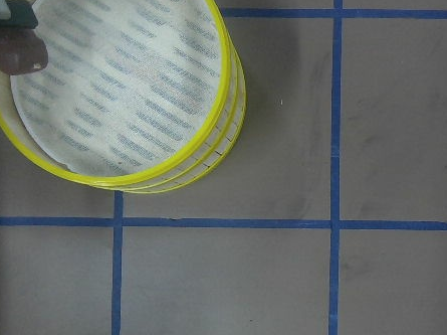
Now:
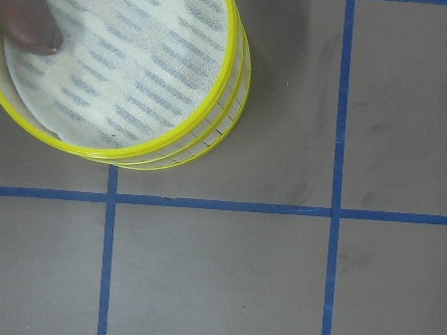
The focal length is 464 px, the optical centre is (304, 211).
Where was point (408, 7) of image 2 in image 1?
[393, 23]
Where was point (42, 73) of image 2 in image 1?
[48, 108]
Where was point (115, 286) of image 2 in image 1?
[125, 307]
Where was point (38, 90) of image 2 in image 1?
[45, 124]
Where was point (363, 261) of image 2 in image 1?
[364, 269]
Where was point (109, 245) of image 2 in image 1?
[119, 268]
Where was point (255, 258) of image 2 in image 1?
[260, 272]
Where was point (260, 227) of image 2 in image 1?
[263, 242]
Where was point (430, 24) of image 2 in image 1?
[415, 38]
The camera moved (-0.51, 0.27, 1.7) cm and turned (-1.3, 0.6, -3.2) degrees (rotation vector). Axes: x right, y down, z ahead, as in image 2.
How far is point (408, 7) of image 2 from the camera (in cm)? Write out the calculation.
In image 1: (393, 23)
Lens distortion: small
Without the rotation = (393, 23) rotated by (1.3, -0.6, 3.2) degrees = (400, 16)
Disparity in y = 16 - 7 = 9 px, too small to triangulate
Estimated depth: about 50.3 cm
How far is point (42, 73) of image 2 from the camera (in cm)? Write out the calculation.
In image 1: (48, 108)
Lens distortion: small
Without the rotation = (48, 108) rotated by (1.3, -0.6, 3.2) degrees = (47, 82)
Disparity in y = 82 - 73 = 9 px, too small to triangulate
Estimated depth: about 41.6 cm
